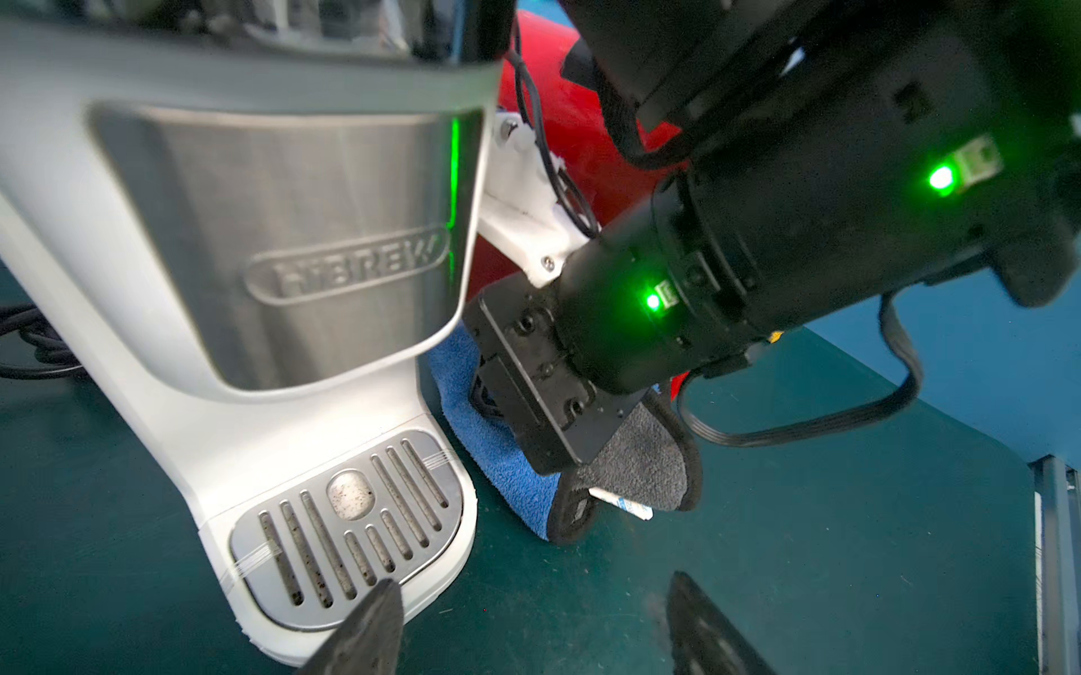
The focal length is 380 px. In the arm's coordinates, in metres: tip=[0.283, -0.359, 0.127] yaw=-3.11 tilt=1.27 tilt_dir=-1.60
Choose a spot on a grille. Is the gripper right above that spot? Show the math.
Grille: at (351, 526)
Where the gripper would land: (484, 646)
Offset right in the picture ≈ -0.067 m
Offset up in the picture ≈ 0.035 m
Picture right, in the arm's axes = (cos(yaw), sin(yaw)) = (cos(-3.11), sin(-3.11)) = (-1.000, -0.032)
Picture up, in the arm's axes = (-sin(yaw), cos(yaw)) = (0.032, -1.000)
Move = offset right × picture right + offset up × picture up = -0.067 × (-1.000, -0.032) + 0.035 × (0.032, -1.000) = (0.068, -0.033) m
New position = tip + move = (0.283, -0.359) + (0.068, -0.033) = (0.351, -0.392) m
Distance to move = √(0.068² + (-0.033)²) = 0.076 m
Lined up (within 0.02 m)? 0.076 ≥ 0.02, so no
